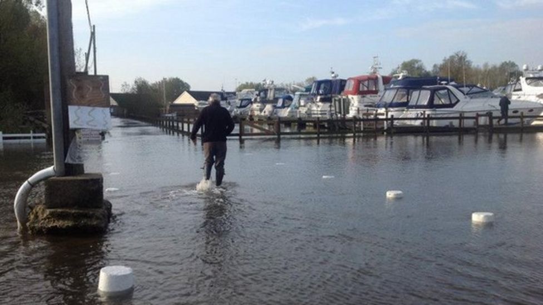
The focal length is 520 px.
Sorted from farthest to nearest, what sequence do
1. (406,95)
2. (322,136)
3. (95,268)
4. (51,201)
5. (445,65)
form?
1. (445,65)
2. (406,95)
3. (322,136)
4. (51,201)
5. (95,268)

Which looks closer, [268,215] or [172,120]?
[268,215]

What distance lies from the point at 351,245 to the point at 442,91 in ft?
80.3

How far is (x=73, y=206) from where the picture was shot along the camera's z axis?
21.7 feet

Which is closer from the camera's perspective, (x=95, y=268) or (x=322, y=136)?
(x=95, y=268)

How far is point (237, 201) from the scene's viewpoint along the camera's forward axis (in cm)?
850

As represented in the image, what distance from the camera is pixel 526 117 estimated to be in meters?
27.0

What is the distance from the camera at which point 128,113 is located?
7875 centimetres

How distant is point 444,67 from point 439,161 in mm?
62038

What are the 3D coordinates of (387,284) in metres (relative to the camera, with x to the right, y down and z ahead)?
(1.05, 1.19, 4.69)

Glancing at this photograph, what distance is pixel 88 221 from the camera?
21.2ft

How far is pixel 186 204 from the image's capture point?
8.38 m

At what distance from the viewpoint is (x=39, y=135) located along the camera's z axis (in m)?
25.3

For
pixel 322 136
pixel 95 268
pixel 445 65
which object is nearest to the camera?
pixel 95 268

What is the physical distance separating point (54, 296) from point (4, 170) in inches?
400

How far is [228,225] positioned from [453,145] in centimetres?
1505

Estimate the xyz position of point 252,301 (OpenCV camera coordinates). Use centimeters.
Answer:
(-16, 125, 434)

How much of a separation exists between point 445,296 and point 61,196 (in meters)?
4.76

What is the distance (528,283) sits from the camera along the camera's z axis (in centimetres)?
470

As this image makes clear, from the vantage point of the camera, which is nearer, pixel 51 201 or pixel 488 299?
pixel 488 299

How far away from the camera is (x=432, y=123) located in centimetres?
2725

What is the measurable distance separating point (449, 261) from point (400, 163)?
8819 mm

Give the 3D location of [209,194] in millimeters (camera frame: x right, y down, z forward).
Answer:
(-1103, 752, 9195)
